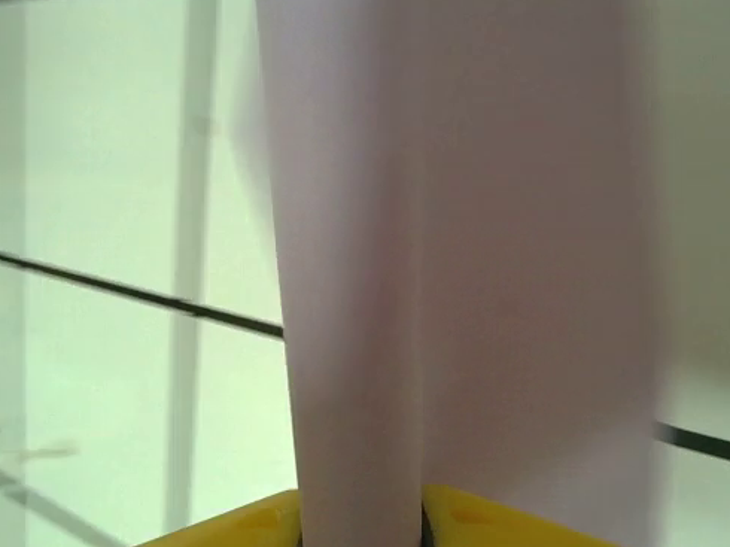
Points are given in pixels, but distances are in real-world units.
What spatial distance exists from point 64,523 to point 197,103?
0.18m

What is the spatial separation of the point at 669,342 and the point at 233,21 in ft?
0.46

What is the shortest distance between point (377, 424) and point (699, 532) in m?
0.10

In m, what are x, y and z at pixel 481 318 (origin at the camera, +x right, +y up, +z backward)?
(0.027, -0.010, -0.134)

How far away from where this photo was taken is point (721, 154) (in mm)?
114

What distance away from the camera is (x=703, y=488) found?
11.9 cm

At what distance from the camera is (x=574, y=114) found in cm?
12.5

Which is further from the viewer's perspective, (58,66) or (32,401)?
(32,401)

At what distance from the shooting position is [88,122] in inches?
7.94

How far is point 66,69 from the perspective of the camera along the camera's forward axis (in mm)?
205

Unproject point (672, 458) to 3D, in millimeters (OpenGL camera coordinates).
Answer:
(64, -38, -121)

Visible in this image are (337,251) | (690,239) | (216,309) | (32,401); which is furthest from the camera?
(32,401)

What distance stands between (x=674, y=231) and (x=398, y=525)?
0.09 m

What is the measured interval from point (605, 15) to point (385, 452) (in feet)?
0.34

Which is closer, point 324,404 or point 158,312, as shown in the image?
point 324,404

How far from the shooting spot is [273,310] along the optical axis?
0.554ft

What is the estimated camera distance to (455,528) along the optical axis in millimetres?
73

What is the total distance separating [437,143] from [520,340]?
0.05 meters

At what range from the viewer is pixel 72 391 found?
0.22 m

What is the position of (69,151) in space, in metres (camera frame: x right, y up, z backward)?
(-0.105, 0.043, -0.208)

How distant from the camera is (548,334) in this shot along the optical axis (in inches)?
5.03

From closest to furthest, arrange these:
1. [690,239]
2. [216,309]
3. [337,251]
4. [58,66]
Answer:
[337,251] < [690,239] < [216,309] < [58,66]

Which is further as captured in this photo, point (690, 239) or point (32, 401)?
point (32, 401)
